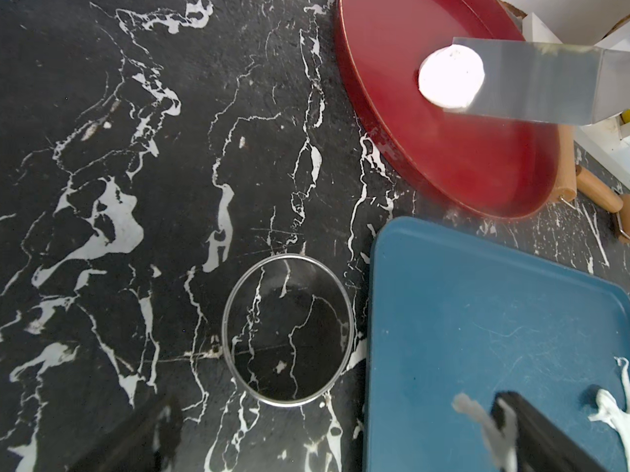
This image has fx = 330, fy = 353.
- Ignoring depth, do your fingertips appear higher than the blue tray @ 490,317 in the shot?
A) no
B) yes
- A
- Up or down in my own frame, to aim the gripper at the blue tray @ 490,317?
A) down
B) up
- A
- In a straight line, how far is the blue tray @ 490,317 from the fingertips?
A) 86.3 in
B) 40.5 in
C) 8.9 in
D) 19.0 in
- C
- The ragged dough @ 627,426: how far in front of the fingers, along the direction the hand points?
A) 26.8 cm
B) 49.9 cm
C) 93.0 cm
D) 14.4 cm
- D
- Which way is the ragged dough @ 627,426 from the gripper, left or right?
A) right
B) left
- A
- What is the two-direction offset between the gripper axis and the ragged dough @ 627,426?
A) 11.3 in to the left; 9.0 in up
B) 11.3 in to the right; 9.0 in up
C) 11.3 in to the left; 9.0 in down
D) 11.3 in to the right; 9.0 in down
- D
